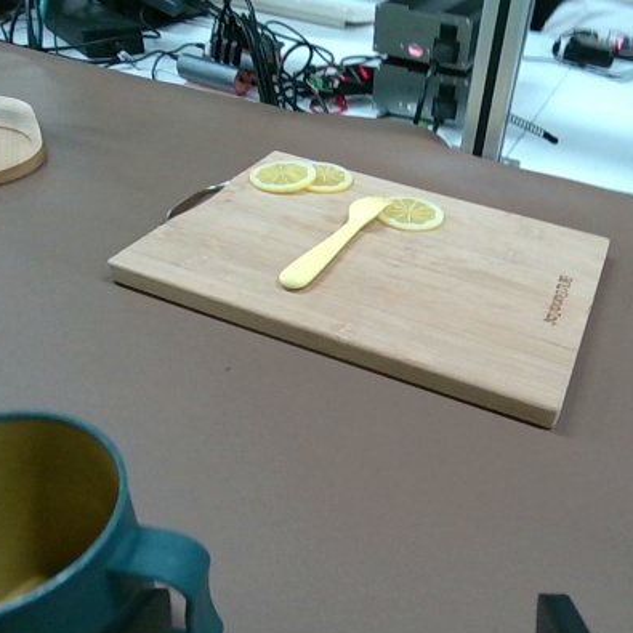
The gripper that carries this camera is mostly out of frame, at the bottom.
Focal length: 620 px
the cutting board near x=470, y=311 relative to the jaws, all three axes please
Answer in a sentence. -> I can touch the cutting board near x=470, y=311 with my fingertips by moving 6.3 centimetres right, 9.4 centimetres up and 28.0 centimetres forward.
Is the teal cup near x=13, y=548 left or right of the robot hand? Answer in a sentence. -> Aligning the TCP with the teal cup near x=13, y=548 requires a shift to the left.
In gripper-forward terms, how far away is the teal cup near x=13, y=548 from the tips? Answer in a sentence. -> For the fingertips to be even with the teal cup near x=13, y=548, the arm must advance 8.6 centimetres.
